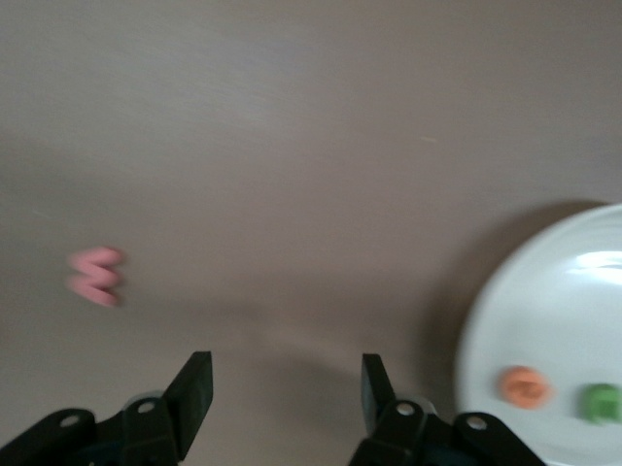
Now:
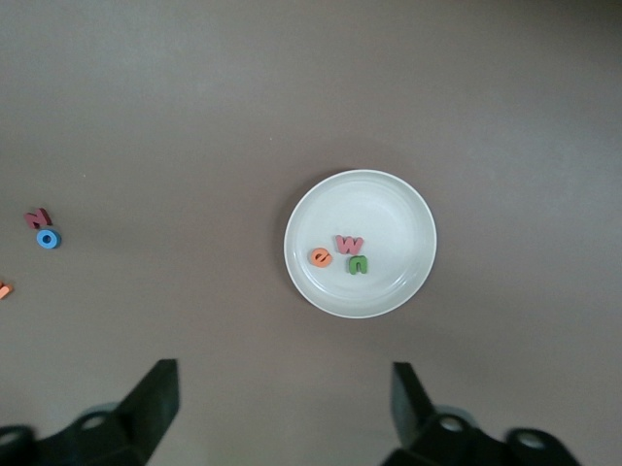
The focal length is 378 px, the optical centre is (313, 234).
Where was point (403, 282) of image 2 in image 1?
out of view
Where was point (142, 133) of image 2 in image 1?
[159, 124]
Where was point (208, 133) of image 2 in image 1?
[296, 125]
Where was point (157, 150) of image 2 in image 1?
[189, 160]
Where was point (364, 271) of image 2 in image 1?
[615, 419]
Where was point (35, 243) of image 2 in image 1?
out of view
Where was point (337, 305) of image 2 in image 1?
out of view
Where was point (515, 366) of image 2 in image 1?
out of view
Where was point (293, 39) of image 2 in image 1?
out of view
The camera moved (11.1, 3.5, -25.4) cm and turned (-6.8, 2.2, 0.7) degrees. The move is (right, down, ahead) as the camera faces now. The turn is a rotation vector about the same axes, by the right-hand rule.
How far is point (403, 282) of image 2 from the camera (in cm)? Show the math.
In image 1: out of view, so can't triangulate
Depth ≈ 51.2 cm
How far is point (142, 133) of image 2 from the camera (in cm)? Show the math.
In image 1: (159, 124)
Lens distortion: small
Without the rotation = (159, 124) rotated by (6.8, -2.2, -0.7) degrees = (133, 73)
Shift in y = 73 - 133 = -60 px
Pixels from centre = 73 - 234 = -161 px
Depth = (focal length * move down - pixels from centre * move ahead) / shift = (378 * 3.5 - (-161) * (-25.4)) / (-60) = (1323 - 4089.4) / (-60) = -2766.4 / (-60) = 46.1 cm
